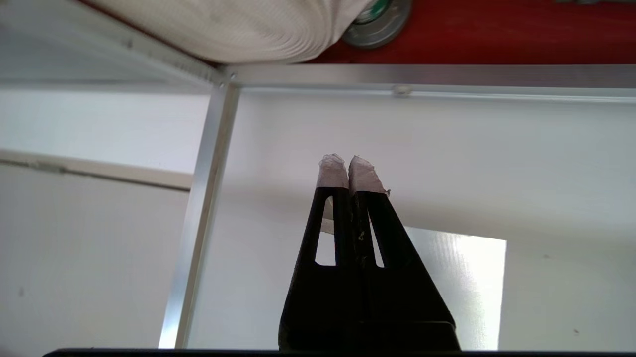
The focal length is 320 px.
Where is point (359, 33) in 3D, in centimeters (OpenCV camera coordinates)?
(5.5, -19.9, 43.9)

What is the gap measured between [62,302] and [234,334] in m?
0.615

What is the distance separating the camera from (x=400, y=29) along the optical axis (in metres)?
0.431

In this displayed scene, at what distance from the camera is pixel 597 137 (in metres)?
0.331

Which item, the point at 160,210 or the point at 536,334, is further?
the point at 160,210

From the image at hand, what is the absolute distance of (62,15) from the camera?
10.49 inches

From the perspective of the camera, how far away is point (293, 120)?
0.440 meters

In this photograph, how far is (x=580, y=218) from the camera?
331 mm

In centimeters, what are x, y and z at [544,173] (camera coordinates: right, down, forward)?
(24.5, -0.5, 34.6)

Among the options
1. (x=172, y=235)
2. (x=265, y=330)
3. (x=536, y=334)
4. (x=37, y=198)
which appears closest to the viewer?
(x=536, y=334)

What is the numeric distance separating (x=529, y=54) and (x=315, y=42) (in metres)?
0.259

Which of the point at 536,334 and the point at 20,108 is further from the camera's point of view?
the point at 20,108

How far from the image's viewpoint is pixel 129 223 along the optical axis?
702 mm

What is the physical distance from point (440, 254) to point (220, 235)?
0.967 feet

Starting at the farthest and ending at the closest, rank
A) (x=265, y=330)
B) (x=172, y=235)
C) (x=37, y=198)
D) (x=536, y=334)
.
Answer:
(x=37, y=198), (x=172, y=235), (x=265, y=330), (x=536, y=334)

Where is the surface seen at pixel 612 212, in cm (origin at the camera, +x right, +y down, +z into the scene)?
(29.8, 3.5, 32.2)

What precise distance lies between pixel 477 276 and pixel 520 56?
0.268m

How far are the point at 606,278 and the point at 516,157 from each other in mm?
148

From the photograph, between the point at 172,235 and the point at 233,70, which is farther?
the point at 172,235

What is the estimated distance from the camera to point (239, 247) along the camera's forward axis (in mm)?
444

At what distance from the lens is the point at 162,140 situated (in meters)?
0.606

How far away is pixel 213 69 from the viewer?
434 millimetres

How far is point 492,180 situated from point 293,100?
267mm
